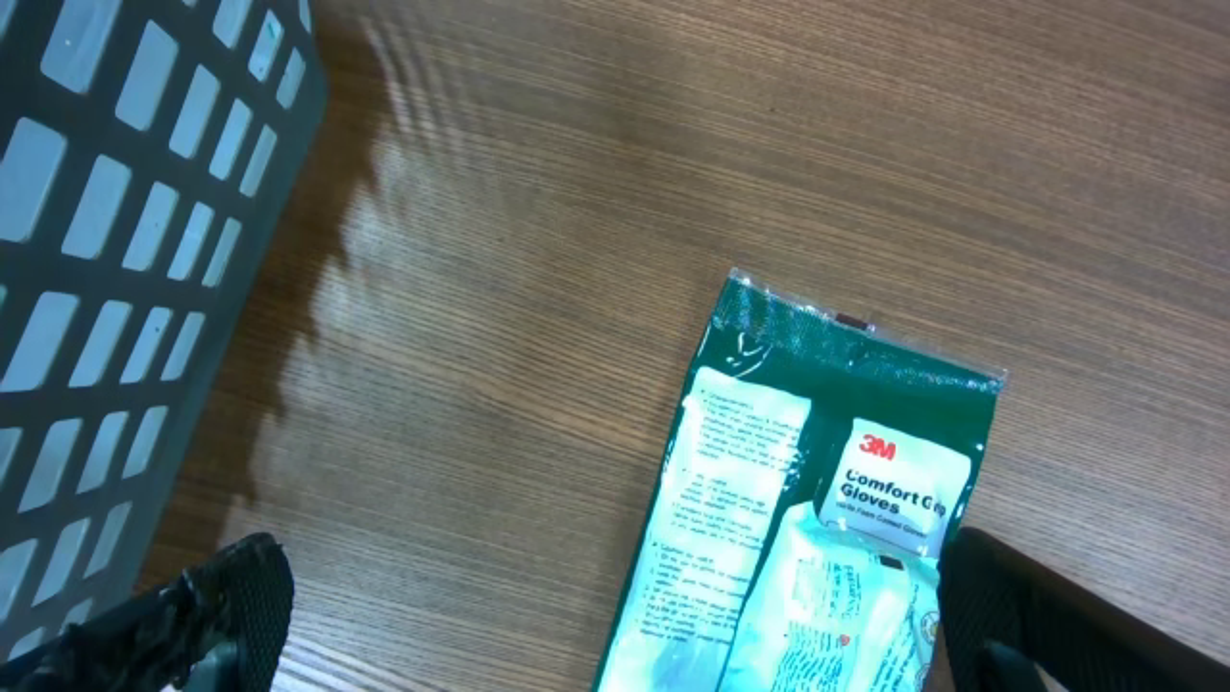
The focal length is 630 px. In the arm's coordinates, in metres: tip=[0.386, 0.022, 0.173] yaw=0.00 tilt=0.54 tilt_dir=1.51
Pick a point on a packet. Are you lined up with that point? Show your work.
Packet: at (831, 429)
Spot straight below the gripper: (598, 457)
Offset right in the picture ≈ 0.100 m
Offset up in the picture ≈ 0.015 m
Picture right, in the arm's axes = (cos(yaw), sin(yaw)) = (cos(0.00), sin(0.00)) = (1.000, 0.000)
Picture up, in the arm's axes = (-sin(yaw), cos(yaw)) = (0.000, 1.000)
Move = offset right * picture right + offset up * picture up = 0.100 * (1.000, 0.000) + 0.015 * (0.000, 1.000) = (0.100, 0.015) m
Goal = tip + move = (0.386, 0.022) + (0.100, 0.015) = (0.486, 0.037) m
Length of the move = sqrt(0.100^2 + 0.015^2) = 0.101 m
Lined up (within 0.02 m)? 0.101 >= 0.02, so no
